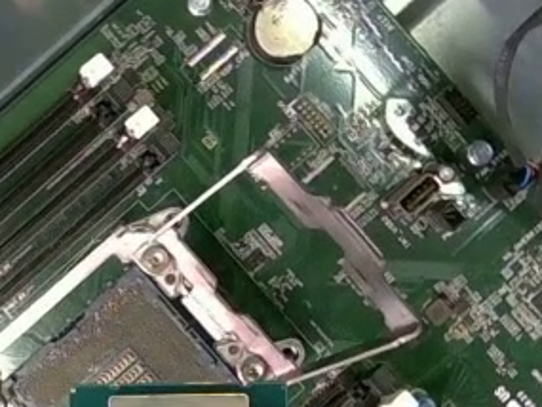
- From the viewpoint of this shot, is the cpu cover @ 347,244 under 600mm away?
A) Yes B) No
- A) Yes
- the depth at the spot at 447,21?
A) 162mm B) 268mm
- B) 268mm
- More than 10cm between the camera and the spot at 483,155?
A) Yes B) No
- A) Yes
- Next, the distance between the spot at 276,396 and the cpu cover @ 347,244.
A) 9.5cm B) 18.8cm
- A) 9.5cm
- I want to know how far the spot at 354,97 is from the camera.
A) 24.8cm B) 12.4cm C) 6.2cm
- A) 24.8cm
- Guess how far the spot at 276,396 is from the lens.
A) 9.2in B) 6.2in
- B) 6.2in
